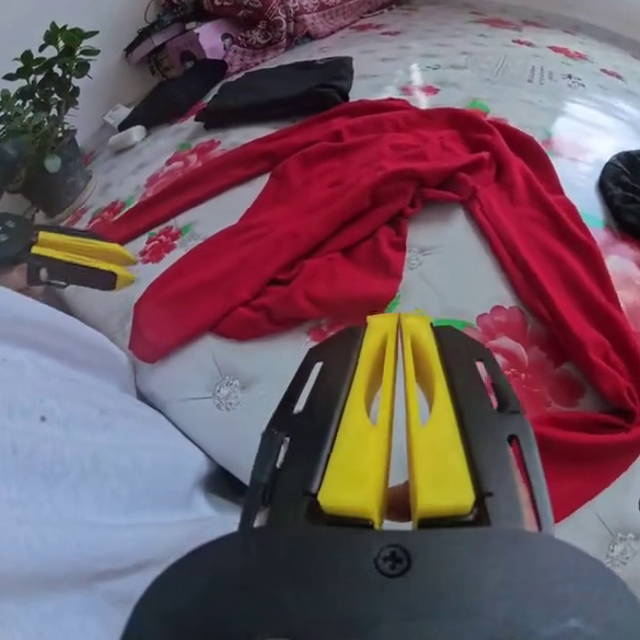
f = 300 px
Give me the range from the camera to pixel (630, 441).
14.7 cm
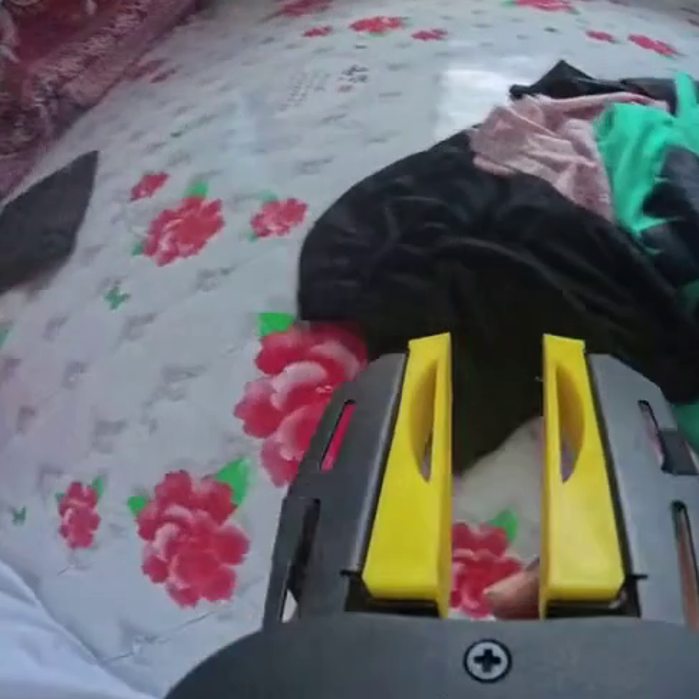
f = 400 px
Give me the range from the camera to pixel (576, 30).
71.0 cm
